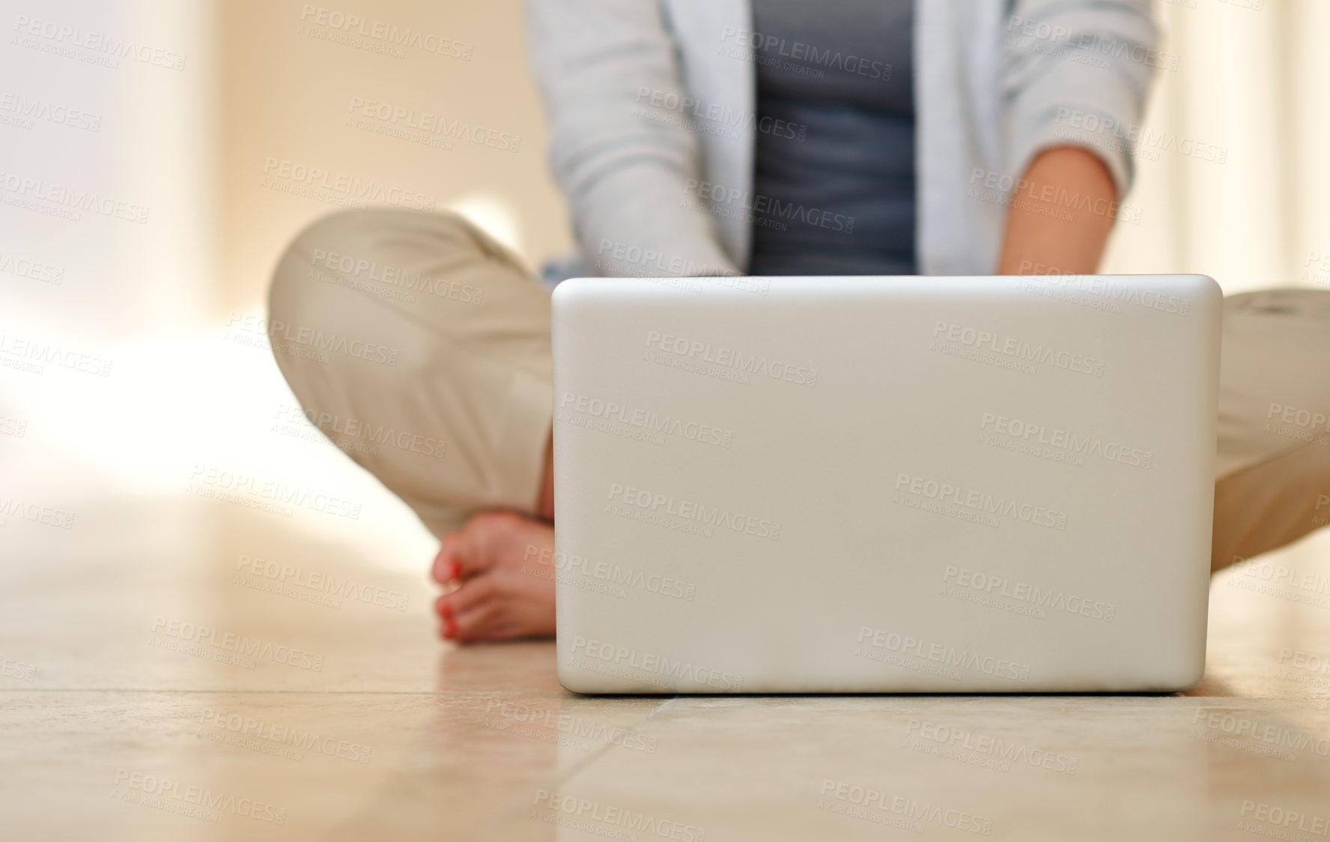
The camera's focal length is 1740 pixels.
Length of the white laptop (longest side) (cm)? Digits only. 32.0
